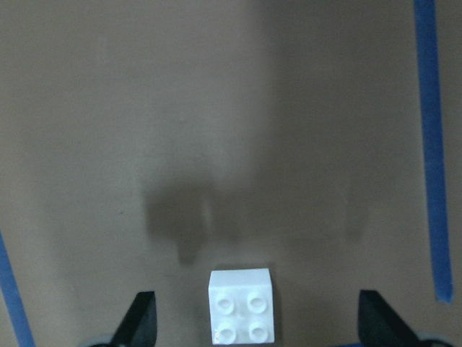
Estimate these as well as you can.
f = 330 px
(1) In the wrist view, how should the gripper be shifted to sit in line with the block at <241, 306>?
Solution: left 0.008 m / down 0.012 m
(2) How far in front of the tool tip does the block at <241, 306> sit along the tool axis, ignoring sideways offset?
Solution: 0.012 m
